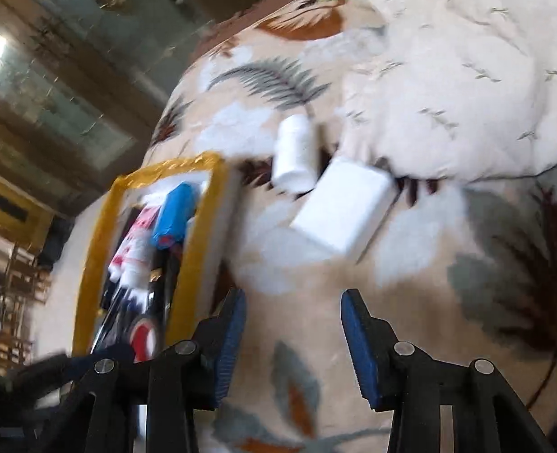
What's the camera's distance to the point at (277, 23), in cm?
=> 34.2 cm
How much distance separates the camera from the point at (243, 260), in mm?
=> 218 mm
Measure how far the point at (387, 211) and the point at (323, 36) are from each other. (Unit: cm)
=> 25.9 cm
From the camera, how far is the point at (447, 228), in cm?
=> 14.5 cm
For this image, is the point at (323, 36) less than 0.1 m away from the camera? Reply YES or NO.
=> NO
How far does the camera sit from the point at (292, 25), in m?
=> 0.320 m
